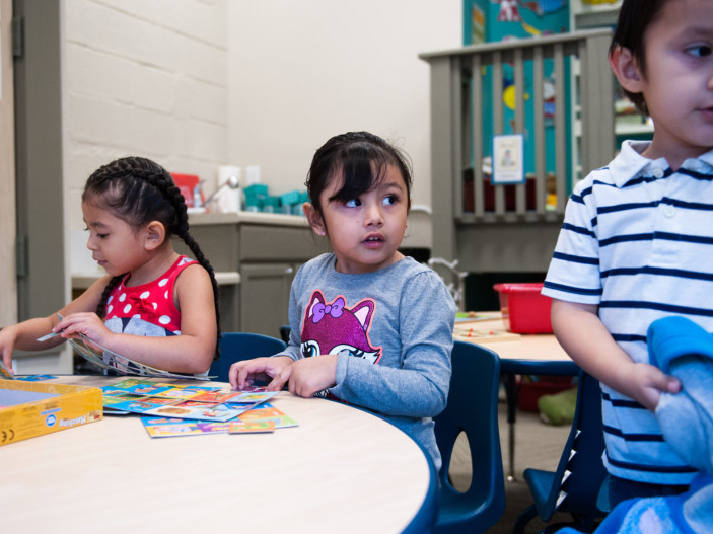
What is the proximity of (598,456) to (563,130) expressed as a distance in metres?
2.01

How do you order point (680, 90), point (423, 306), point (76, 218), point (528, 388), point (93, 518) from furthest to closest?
point (528, 388), point (76, 218), point (423, 306), point (680, 90), point (93, 518)

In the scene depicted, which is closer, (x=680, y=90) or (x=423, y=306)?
(x=680, y=90)

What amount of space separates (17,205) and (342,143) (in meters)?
1.32

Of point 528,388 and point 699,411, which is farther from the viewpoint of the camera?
point 528,388

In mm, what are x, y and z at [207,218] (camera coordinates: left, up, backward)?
(621, 202, -2920)

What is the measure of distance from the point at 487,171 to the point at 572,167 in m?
0.36

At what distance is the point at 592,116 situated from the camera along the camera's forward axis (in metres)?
2.94

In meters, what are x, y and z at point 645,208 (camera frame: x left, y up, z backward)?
(-0.31, 0.06, -0.79)

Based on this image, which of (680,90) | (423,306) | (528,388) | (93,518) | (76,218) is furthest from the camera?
(528,388)

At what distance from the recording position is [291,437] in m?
0.72

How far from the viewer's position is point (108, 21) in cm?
321

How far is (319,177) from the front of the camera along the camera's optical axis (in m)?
1.23

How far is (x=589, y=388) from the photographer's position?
1199 millimetres

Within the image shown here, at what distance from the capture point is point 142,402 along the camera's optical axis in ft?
2.89

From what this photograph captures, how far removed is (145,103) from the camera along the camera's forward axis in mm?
3431

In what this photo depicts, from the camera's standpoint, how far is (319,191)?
4.07 ft

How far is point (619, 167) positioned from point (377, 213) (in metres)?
0.42

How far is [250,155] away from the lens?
410cm

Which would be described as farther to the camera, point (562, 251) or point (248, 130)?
point (248, 130)

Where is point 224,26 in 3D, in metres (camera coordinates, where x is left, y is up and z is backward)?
(0.77, 1.40, -4.11)

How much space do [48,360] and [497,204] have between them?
190 cm

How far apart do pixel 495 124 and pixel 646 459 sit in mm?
2447
